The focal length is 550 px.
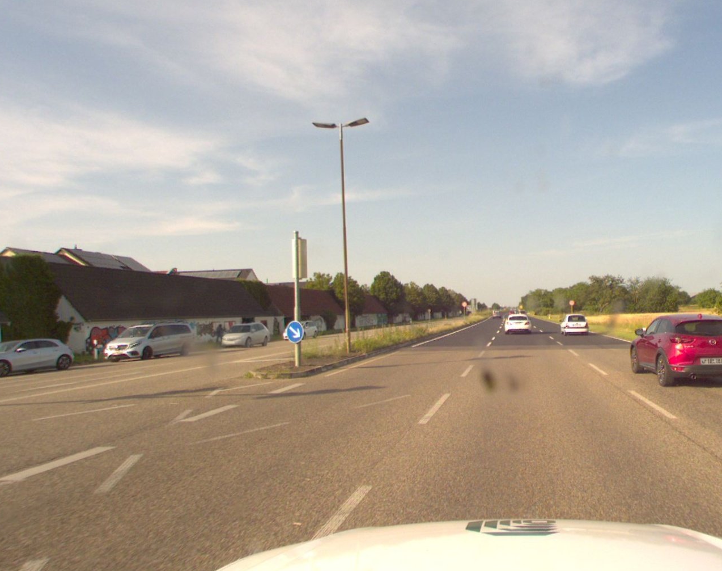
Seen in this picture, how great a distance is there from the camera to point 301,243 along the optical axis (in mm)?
16789

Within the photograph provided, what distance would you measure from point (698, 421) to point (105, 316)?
44010 mm

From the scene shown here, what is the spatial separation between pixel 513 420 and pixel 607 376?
6004 millimetres

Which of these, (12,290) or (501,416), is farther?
(12,290)

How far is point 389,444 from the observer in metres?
6.56

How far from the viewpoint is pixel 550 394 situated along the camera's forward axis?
9838mm

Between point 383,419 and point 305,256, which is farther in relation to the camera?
point 305,256

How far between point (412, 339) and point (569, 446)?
24070mm

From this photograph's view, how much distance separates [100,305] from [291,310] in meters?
32.7

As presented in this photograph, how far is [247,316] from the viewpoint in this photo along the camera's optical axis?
6429cm

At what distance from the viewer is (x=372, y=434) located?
7168 mm

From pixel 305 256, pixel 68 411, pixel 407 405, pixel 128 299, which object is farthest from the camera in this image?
pixel 128 299

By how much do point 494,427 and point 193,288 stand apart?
5521cm

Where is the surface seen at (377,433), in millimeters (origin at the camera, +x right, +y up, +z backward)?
(269, -1902, -7256)

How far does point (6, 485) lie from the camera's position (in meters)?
6.15

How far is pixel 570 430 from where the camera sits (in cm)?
667

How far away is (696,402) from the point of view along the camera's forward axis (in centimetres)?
818

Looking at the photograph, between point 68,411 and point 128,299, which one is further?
point 128,299

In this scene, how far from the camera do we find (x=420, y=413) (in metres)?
8.66

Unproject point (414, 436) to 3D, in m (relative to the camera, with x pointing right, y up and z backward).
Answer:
(0.71, -1.88, -6.91)

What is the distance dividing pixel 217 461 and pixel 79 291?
42303 millimetres

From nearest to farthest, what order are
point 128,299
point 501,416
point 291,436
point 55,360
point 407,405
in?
point 291,436
point 501,416
point 407,405
point 55,360
point 128,299

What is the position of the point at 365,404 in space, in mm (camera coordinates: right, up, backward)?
(155, -2049, -9789)
